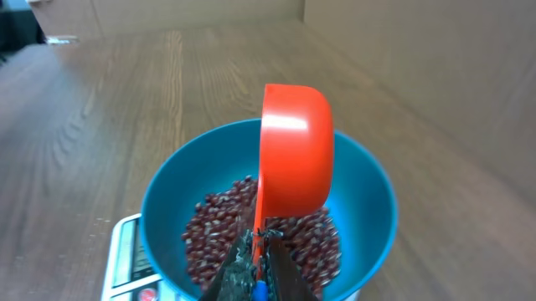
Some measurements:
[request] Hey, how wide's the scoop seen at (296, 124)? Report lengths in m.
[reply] about 0.029m
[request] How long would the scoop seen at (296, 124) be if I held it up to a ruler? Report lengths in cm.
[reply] about 5.5cm
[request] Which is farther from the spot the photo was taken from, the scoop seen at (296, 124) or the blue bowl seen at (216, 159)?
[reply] the blue bowl
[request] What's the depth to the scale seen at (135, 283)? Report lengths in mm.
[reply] about 223mm
